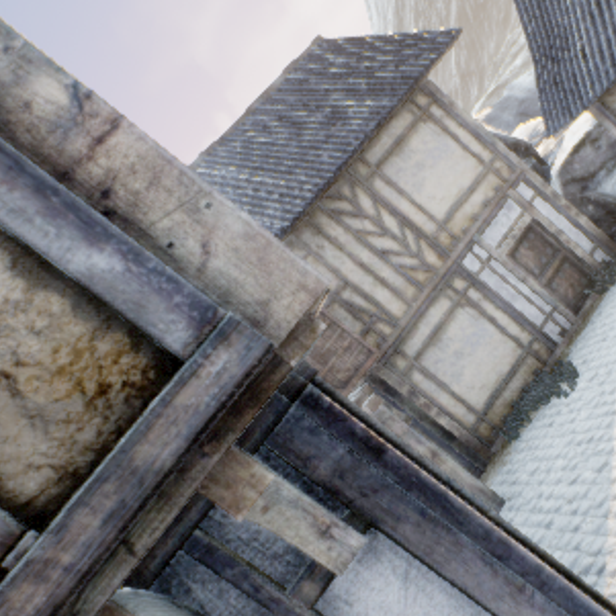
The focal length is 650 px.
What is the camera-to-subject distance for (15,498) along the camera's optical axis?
61.8 inches

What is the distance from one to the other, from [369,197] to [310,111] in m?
2.89

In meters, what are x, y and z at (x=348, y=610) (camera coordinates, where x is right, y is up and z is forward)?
(0.14, -1.02, 2.11)

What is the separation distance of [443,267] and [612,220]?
4.79 m

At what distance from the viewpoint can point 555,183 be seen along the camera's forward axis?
51.1ft

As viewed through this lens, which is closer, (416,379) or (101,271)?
(101,271)

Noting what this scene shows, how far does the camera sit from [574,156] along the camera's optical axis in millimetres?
14642

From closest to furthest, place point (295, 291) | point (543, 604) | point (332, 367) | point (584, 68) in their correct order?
1. point (295, 291)
2. point (543, 604)
3. point (584, 68)
4. point (332, 367)

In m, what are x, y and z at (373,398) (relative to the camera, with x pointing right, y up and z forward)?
(1.07, -1.43, 10.12)

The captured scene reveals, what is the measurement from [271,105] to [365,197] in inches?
174

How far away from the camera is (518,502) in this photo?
9.79 m

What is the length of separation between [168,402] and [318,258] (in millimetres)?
11434

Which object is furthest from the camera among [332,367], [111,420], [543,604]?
[332,367]

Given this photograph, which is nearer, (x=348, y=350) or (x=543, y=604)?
(x=543, y=604)

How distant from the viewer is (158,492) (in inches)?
65.2

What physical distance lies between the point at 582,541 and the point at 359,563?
21.0 feet

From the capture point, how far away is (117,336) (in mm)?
1658

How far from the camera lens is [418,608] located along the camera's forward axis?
2124 millimetres

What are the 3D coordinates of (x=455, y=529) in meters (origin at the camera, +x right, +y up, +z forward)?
(0.52, -0.78, 2.17)

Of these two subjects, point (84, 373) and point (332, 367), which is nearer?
point (84, 373)

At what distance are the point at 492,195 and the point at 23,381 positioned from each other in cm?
1334

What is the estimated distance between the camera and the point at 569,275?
45.1 feet

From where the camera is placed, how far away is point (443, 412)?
12476mm
